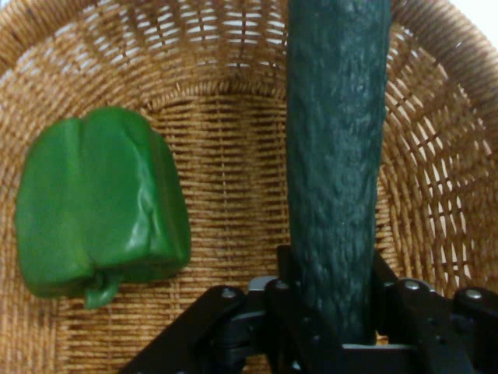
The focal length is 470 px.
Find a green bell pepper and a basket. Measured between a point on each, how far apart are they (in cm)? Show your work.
Green bell pepper: pixel (96, 210), depth ≈ 18.9 cm
Basket: pixel (226, 140), depth ≈ 25.6 cm
Gap across the image ≈ 6.0 cm
Depth gap = 25.6 − 18.9 = 6.7 cm
Total distance = √(gap across the image² + depth gap²) = √(6.0² + 6.7²) = 9.0 cm
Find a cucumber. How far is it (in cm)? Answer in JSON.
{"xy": [337, 156], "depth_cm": 14.1}
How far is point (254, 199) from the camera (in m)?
0.247
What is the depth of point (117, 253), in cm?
18.4
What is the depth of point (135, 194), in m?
0.190
